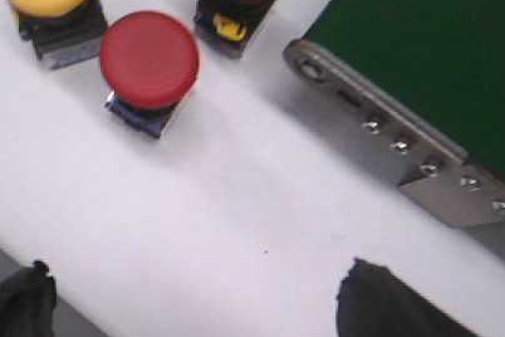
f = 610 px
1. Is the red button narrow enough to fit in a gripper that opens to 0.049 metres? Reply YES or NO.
YES.
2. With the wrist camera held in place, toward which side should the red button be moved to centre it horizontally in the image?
Right.
